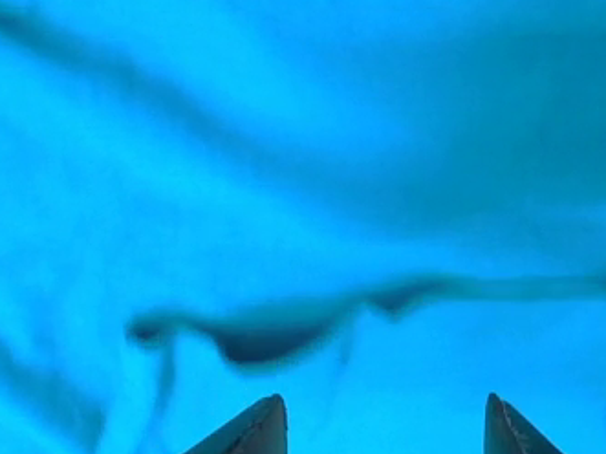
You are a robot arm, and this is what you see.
Tell me whether the blue cloth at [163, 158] is left or right of the end effector.
left
how far forward must the claw go to be level with the blue cloth
Answer in millimetres.
approximately 64 mm
